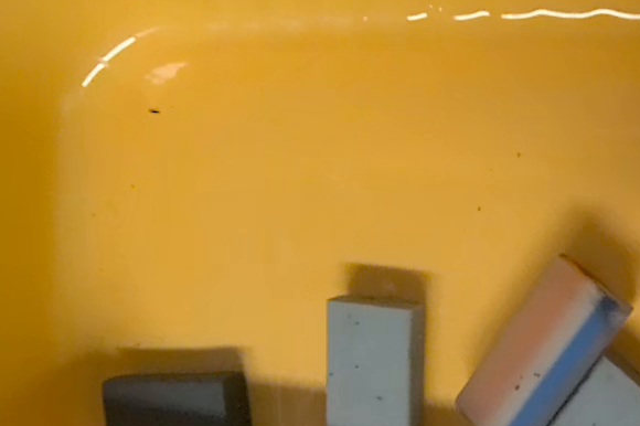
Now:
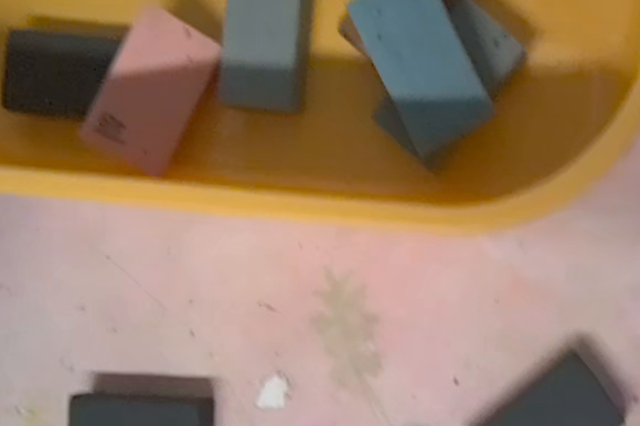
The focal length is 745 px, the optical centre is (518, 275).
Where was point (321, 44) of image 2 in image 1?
[438, 395]
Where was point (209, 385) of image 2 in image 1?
out of view
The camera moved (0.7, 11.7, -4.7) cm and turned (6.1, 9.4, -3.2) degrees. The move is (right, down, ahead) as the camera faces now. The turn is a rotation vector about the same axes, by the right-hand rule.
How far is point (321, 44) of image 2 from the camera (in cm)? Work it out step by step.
In image 1: (438, 395)
Lens distortion: small, but non-square pixels can throw off triangulation
Depth ≈ 23.8 cm
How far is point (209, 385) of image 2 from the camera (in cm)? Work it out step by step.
In image 1: out of view, so can't triangulate
Depth ≈ 24.2 cm
